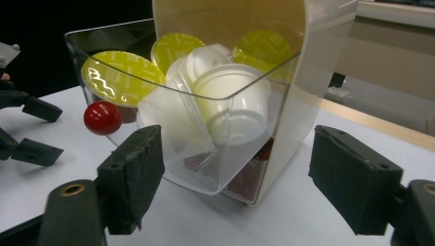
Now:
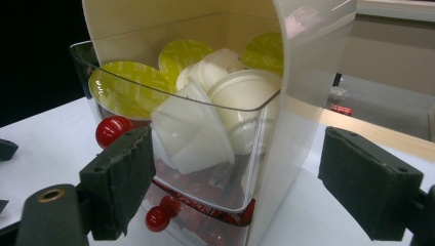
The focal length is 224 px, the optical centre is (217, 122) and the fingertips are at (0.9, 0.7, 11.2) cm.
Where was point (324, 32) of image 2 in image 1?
[327, 26]
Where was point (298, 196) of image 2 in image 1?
[298, 163]
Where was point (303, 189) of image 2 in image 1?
[303, 158]
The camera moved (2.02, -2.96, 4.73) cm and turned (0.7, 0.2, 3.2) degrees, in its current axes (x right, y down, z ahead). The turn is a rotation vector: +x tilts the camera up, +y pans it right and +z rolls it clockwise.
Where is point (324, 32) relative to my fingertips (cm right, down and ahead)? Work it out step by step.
Match in image 1: (327, 26)
Lens distortion: small, but the parallax is too slight for a reliable depth
Estimated depth ≈ 10.7 cm
Right of the camera = (x − centre x) × depth ÷ focal length = (324 − 217) × 10.7 ÷ 224 = 5.1 cm
Down from the camera = (y − centre y) × depth ÷ focal length = (32 − 122) × 10.7 ÷ 224 = -4.3 cm
Offset = (right, down, depth) − fingertips = (5.1, -4.3, 10.7) − (0.9, 0.7, 11.2) = (4.2, -5.0, -0.5) cm
Would closing now pinch that exact spot? no
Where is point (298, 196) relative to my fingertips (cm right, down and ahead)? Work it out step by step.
Match in image 1: (298, 163)
Lens distortion: small
Without the rotation = (298, 163) rotated by (-0.7, -0.2, -3.2) degrees = (300, 161)
Shift in y = 161 − 196 = -35 px
Pixels from centre = 161 − 122 = 39 px
Depth = (focal length × move down − pixels from centre × move ahead) ÷ shift = (224 × (-2.96) − 39 × 4.73) ÷ (-35) = (-663.04 − 184.47) ÷ (-35) = -847.51 ÷ (-35) = 24.2 cm
Right of the camera = (x − centre x) × depth ÷ focal length = (298 − 217) × 24.2 ÷ 224 = 8.8 cm
Down from the camera = (y − centre y) × depth ÷ focal length = (196 − 122) × 24.2 ÷ 224 = 8.0 cm
Offset = (right, down, depth) − fingertips = (8.8, 8.0, 24.2) − (0.9, 0.7, 11.2) = (7.9, 7.3, 13.0) cm
Would closing now pinch that exact spot? no
